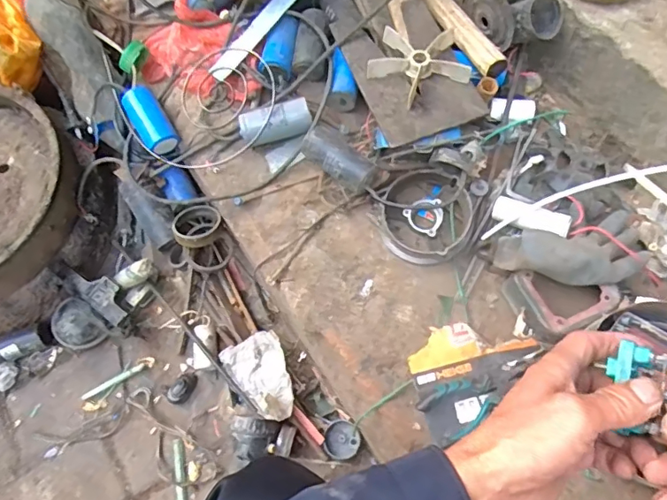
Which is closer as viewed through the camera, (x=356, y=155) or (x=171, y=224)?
(x=356, y=155)

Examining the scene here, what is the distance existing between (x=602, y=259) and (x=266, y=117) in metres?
0.485

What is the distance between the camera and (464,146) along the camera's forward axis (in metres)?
0.704

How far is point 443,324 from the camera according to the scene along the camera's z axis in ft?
2.208

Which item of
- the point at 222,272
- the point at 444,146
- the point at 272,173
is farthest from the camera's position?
the point at 222,272

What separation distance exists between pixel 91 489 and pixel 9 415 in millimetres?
196

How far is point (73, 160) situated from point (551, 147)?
30.16 inches

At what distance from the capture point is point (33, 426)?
825 millimetres

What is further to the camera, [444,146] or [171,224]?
[171,224]

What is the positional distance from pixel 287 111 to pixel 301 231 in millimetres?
176

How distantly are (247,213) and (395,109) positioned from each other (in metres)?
0.267

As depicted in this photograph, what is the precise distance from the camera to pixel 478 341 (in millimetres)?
660

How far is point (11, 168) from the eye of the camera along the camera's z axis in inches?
34.00

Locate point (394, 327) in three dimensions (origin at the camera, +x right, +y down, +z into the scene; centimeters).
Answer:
(8.2, 10.3, 67.8)

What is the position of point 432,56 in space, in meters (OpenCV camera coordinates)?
(0.142, -0.279, 0.735)

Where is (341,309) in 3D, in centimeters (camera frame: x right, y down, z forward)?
(1.2, 8.3, 71.3)

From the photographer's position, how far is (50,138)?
826 mm

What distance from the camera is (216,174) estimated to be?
79.1 centimetres

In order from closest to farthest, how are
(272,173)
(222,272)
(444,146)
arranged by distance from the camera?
(444,146)
(272,173)
(222,272)

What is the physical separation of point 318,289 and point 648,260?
0.435 metres

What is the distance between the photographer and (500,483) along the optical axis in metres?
0.295

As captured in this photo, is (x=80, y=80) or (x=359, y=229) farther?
(x=80, y=80)

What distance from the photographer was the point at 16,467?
0.805 meters
